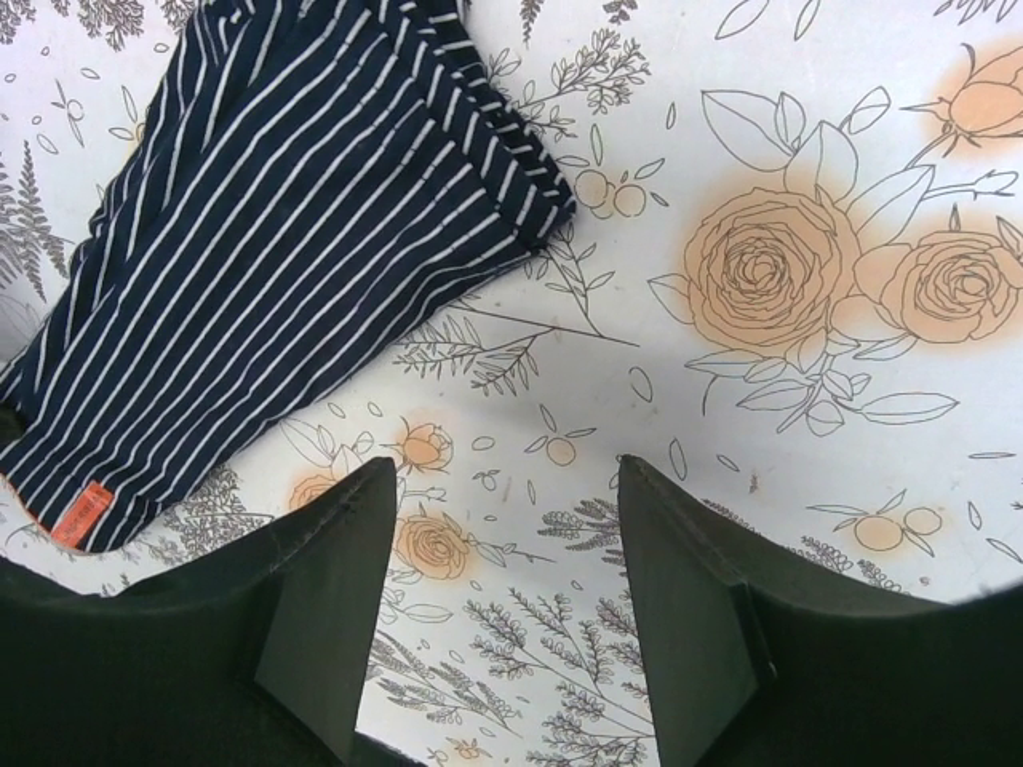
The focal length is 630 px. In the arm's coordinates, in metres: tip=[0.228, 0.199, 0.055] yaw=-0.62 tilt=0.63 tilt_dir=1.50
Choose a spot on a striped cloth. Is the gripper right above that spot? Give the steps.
Striped cloth: at (331, 174)
Where the gripper would land: (559, 409)
Error right in the image ≈ -0.057 m
Error up in the image ≈ 0.066 m
Image right, in the arm's axes = (cos(yaw), sin(yaw)) = (cos(-0.62), sin(-0.62)) = (0.814, -0.581)
Image up, in the arm's axes = (-sin(yaw), cos(yaw)) = (0.581, 0.814)
Move = error right · image right + error up · image up = -0.057 · (0.814, -0.581) + 0.066 · (0.581, 0.814) = (-0.008, 0.087) m
Target = tip + move = (0.228, 0.199) + (-0.008, 0.087) = (0.220, 0.286) m
Distance to move = √((-0.008)² + 0.087²) = 0.087 m
Lined up (within 0.02 m)? 0.087 ≥ 0.02, so no
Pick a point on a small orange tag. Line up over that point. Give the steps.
Small orange tag: at (93, 502)
Where the gripper would land: (559, 409)
Error right in the image ≈ -0.173 m
Error up in the image ≈ -0.051 m
Image right, in the arm's axes = (cos(yaw), sin(yaw)) = (cos(-0.62), sin(-0.62)) = (0.814, -0.581)
Image up, in the arm's axes = (-sin(yaw), cos(yaw)) = (0.581, 0.814)
Move = error right · image right + error up · image up = -0.173 · (0.814, -0.581) + (-0.051) · (0.581, 0.814) = (-0.170, 0.059) m
Target = tip + move = (0.228, 0.199) + (-0.170, 0.059) = (0.058, 0.258) m
Distance to move = √((-0.170)² + 0.059²) = 0.180 m
Already lined up (within 0.02 m)? 0.180 ≥ 0.02, so no
